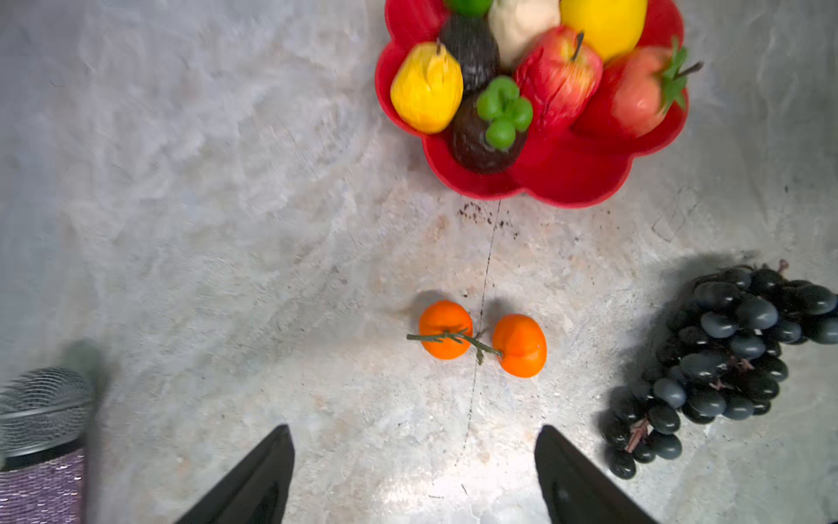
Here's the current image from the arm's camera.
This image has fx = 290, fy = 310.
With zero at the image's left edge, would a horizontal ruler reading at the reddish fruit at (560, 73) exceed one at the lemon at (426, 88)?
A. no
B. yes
B
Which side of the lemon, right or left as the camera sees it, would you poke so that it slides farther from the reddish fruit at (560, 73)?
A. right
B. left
A
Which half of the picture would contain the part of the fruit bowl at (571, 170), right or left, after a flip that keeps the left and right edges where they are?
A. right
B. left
A
